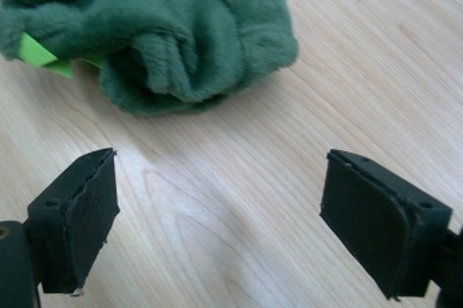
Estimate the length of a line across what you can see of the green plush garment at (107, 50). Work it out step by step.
Real span ≈ 13.4 cm
Endpoints: (2, 50), (295, 50)
Apparent span = 295 - 2 = 293 px
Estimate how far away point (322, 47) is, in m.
0.20
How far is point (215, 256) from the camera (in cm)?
14.1
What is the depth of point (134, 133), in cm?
15.9
